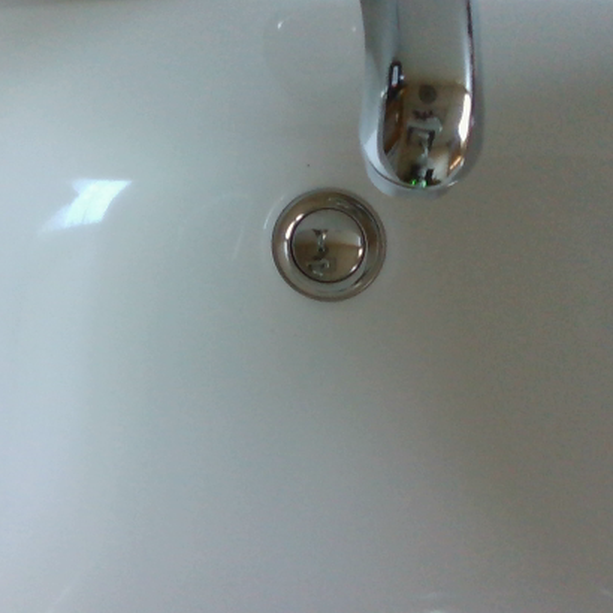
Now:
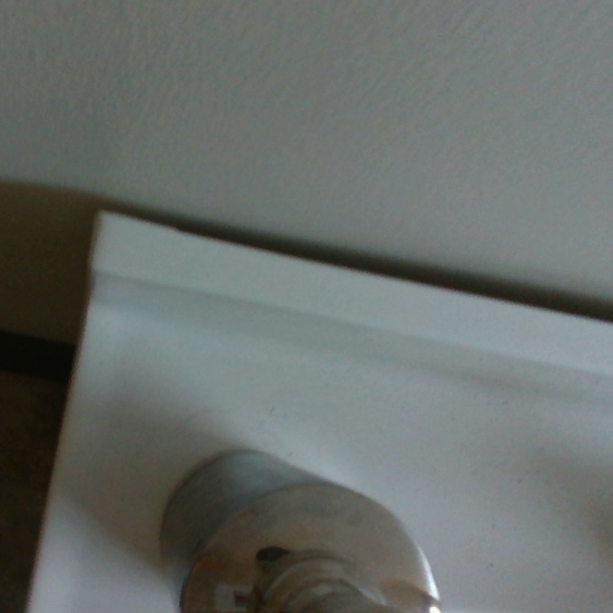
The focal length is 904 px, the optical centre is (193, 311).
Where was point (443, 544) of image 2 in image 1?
out of view
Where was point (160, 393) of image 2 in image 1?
out of view
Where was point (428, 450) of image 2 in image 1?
out of view
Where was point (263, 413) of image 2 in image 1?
out of view
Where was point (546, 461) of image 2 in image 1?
out of view
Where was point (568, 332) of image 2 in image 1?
out of view
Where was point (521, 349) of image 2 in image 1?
out of view
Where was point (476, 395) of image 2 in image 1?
out of view
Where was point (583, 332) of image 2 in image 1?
out of view
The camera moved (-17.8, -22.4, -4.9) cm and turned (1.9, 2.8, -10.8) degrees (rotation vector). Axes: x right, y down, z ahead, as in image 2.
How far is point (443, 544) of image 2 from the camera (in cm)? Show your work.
Same point in image 1: out of view, so can't triangulate
Estimated depth ~ 36.4 cm
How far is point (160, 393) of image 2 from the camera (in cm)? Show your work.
Same point in image 1: out of view, so can't triangulate
Estimated depth ~ 36.0 cm
